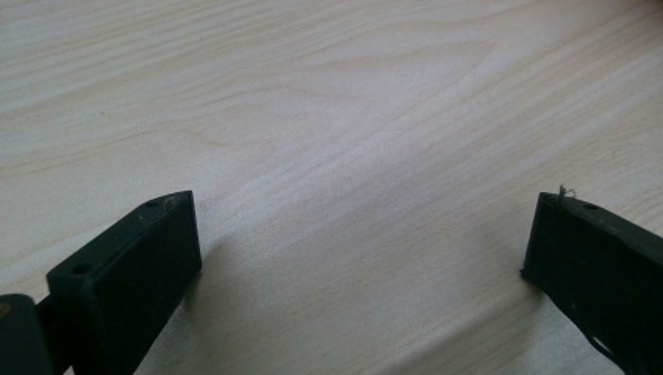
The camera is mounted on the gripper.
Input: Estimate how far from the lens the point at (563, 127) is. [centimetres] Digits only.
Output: 11.8
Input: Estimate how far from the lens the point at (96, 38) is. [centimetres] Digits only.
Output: 14.2
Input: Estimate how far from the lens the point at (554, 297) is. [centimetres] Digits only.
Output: 8.2
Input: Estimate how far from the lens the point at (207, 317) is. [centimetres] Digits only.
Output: 9.3
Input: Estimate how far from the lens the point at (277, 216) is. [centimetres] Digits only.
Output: 10.5
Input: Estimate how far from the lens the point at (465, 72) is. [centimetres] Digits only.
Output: 13.0
